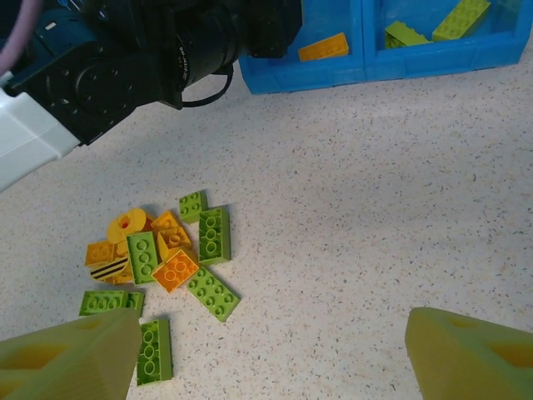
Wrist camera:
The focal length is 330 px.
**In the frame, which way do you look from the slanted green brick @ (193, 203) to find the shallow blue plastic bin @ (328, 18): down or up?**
Up.

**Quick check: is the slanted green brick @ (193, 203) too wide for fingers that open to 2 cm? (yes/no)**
Yes.

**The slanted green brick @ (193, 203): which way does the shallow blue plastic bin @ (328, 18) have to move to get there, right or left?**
Left.

